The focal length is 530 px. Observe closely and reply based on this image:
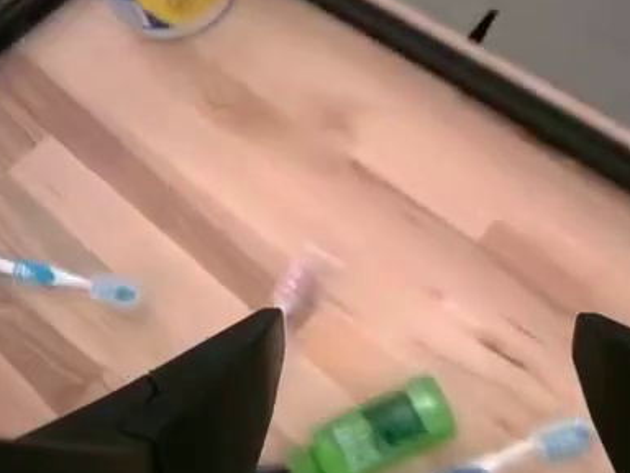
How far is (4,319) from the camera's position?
392 mm

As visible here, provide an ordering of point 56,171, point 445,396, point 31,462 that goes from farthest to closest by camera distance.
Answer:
point 56,171 > point 445,396 > point 31,462

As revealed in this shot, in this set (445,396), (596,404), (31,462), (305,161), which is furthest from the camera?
(305,161)

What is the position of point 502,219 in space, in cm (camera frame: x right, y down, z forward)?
(12.8, -1.2, 34.9)

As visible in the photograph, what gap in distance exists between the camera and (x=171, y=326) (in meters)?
0.366

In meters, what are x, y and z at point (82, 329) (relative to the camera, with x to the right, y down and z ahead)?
(-0.155, 0.063, 0.378)

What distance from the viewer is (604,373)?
0.284 feet

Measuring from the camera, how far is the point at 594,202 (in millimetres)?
341

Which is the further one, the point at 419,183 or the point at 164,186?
the point at 164,186

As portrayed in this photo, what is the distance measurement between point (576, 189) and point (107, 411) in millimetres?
351

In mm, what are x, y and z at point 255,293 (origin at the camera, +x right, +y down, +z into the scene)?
(-39, 38, 363)

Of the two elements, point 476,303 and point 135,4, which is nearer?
point 476,303

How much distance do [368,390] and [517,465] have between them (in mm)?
98

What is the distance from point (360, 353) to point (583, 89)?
25.8 centimetres

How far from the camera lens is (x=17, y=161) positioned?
44.2 cm

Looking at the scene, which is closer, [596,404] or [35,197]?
[596,404]

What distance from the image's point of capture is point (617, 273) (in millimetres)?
321

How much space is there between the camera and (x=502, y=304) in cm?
32.8

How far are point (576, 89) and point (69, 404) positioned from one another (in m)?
0.417

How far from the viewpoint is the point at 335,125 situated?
1.316 feet

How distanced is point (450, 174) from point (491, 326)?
11.0 cm

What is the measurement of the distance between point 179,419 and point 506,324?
0.295m

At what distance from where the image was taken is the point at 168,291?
0.376 meters
